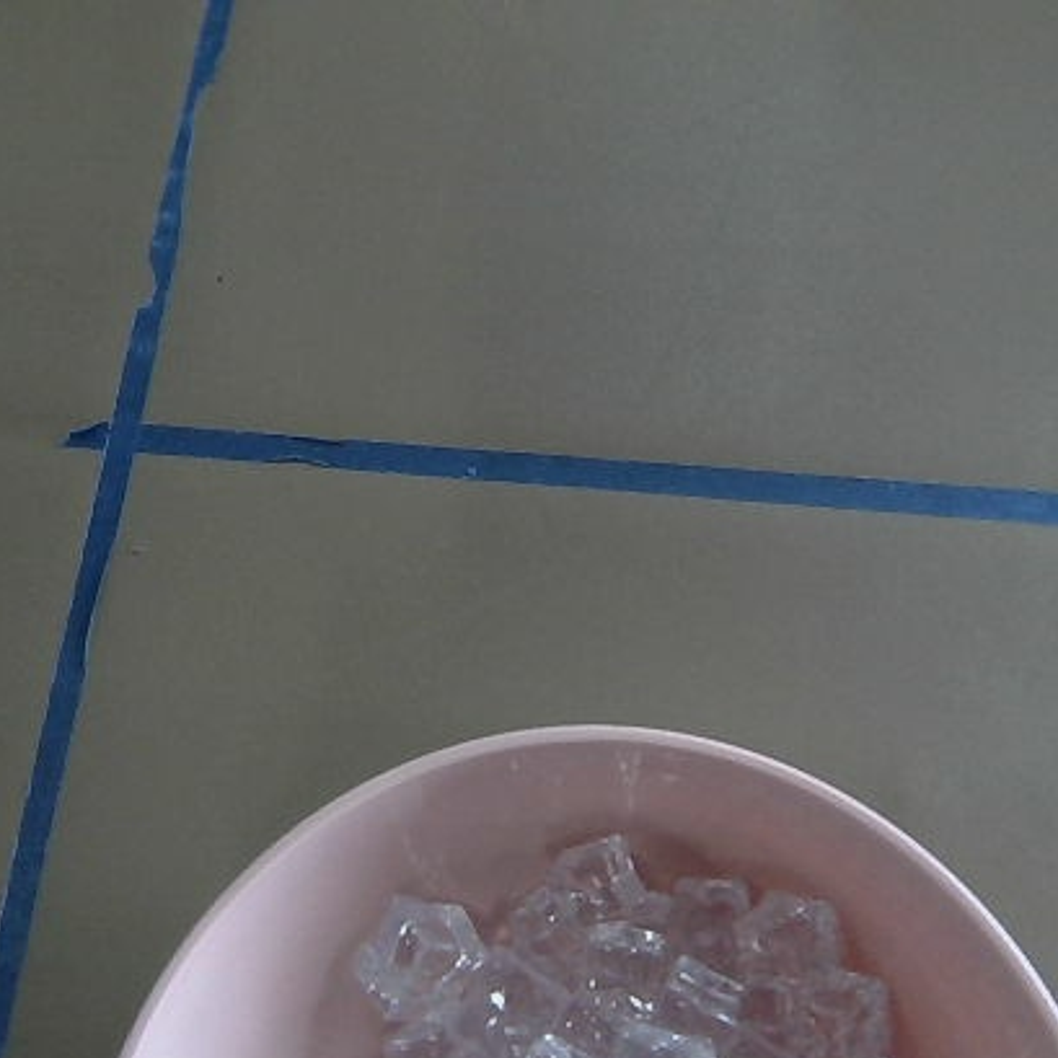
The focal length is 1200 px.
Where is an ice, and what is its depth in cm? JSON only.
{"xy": [425, 945], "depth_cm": 29.7}
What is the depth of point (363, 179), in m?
0.40
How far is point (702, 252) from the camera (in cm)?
38.4
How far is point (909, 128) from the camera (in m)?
0.39
